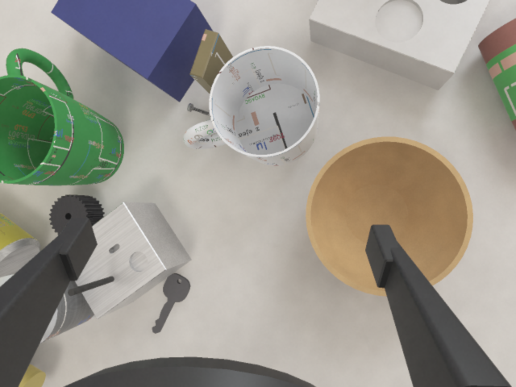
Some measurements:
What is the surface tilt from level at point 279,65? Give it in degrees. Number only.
88
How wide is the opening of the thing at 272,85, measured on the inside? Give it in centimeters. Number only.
7.0
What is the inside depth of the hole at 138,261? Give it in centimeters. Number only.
0.3
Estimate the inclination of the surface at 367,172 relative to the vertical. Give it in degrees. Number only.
43
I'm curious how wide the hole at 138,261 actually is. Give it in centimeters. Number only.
1.5
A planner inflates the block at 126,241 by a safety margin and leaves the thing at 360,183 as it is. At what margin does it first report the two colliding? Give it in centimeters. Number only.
10.5
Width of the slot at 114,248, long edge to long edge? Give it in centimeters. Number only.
0.4
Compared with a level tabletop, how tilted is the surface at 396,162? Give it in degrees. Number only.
57
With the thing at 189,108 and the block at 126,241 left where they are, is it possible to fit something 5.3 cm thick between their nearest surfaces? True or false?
true
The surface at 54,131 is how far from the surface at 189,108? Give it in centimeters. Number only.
10.9
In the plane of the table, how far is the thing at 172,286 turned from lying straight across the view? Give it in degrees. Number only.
63
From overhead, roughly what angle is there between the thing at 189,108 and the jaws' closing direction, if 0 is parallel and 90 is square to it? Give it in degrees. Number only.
20
